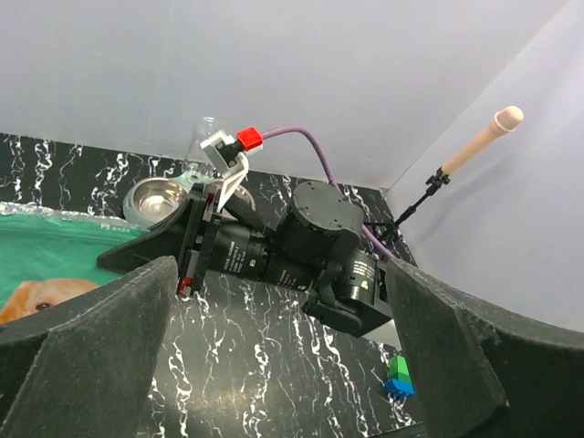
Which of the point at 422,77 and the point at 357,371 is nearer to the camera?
the point at 357,371

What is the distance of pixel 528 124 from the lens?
0.849 m

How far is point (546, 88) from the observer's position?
0.823 metres

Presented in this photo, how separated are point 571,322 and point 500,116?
45.4cm

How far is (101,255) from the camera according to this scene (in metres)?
0.326

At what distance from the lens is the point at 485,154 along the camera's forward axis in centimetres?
94.1

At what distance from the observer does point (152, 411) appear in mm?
571

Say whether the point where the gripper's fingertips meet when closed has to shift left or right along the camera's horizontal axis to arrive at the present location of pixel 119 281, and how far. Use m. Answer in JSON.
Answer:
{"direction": "left", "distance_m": 0.051}

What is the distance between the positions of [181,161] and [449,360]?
3.029 ft

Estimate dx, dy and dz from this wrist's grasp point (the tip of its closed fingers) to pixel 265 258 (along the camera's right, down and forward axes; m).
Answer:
(-0.017, 0.017, 0.194)

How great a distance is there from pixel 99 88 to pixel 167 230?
58.2 cm

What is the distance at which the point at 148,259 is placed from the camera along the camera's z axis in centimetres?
33.8

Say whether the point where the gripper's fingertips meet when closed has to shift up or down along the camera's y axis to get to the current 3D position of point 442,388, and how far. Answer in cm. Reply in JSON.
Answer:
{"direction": "down", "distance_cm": 2.8}

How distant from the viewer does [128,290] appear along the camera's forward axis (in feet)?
0.344

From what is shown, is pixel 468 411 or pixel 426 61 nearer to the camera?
pixel 468 411

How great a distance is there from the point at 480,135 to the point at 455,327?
2.679 feet

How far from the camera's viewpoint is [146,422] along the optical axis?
21.98 inches

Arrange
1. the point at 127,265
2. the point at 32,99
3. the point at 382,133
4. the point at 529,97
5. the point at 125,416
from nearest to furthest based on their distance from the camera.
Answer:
1. the point at 125,416
2. the point at 127,265
3. the point at 32,99
4. the point at 529,97
5. the point at 382,133

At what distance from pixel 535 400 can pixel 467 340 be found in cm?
2.2

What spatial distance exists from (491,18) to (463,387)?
99.0 centimetres

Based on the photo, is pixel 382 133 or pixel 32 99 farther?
pixel 382 133

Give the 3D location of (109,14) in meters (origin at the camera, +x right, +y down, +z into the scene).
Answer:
(-0.318, -0.377, 0.641)

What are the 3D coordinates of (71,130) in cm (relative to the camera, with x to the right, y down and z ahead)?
(-48.3, -20.8, 79.9)

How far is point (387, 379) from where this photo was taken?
0.795 m

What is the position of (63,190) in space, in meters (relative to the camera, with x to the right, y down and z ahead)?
(-0.465, -0.066, 0.742)

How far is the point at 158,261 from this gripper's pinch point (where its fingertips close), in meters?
0.049

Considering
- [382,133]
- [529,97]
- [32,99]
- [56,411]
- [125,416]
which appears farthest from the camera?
[382,133]
